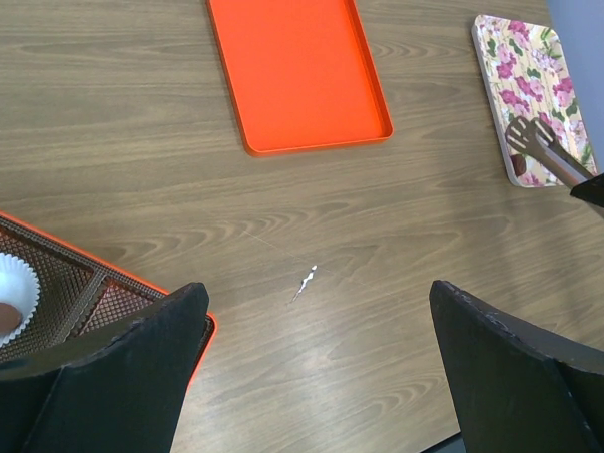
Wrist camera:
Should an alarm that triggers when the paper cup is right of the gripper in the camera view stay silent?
Yes.
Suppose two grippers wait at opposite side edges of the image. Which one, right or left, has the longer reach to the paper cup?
Right.
